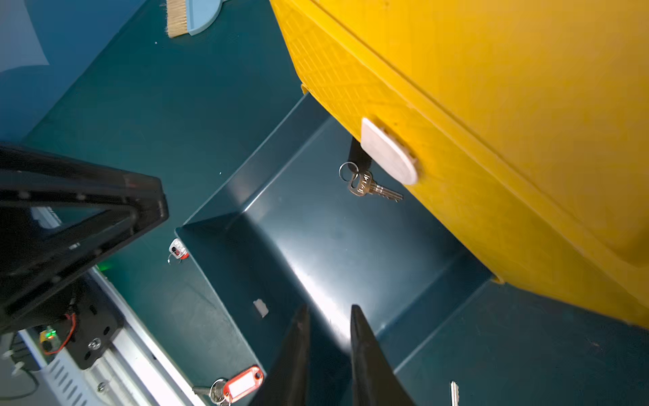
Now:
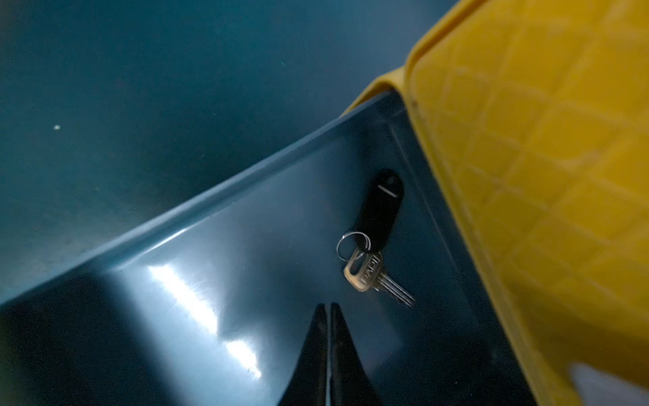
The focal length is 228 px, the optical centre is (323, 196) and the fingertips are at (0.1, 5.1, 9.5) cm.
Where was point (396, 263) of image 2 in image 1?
[380, 176]
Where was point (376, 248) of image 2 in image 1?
[363, 169]
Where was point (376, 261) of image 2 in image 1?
[366, 177]
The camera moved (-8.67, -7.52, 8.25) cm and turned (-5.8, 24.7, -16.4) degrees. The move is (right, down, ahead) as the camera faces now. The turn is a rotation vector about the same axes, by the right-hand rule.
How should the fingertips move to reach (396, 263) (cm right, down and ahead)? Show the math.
In image 1: (380, 176)
Lens distortion: small
Without the rotation = (380, 176) rotated by (5.8, -24.7, 16.4) degrees = (288, 156)
Shift in x = 288 - 396 = -108 px
Pixels from centre = 288 - 323 = -35 px
Depth = (focal length * move right - pixels from centre * move ahead) / shift = (228 * (-8.67) - (-35) * 8.25) / (-108) = (-1976.76 - (-288.75)) / (-108) = -1688.01 / (-108) = 15.6 cm
Right of the camera ≈ 5.0 cm
Down from the camera ≈ 4.3 cm
From the fingertips = (right, down, depth) - fingertips = (5.0, 4.3, 15.6) - (0.1, 5.1, 9.5) = (4.9, -0.8, 6.1) cm
Would the fingertips close on that exact spot? no
